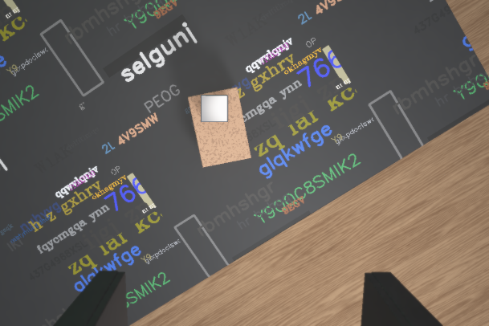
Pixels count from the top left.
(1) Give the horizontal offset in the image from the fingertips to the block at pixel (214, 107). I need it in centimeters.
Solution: Left: 2.1 centimeters.
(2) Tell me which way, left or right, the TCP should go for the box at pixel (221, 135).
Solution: Left.
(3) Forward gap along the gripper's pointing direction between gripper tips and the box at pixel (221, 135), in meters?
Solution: 0.267 meters.
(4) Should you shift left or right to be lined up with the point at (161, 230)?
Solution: Left.
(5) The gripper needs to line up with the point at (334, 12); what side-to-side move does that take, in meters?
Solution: Right: 0.120 meters.
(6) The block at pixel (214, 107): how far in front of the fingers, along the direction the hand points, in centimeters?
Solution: 24.1 centimeters.
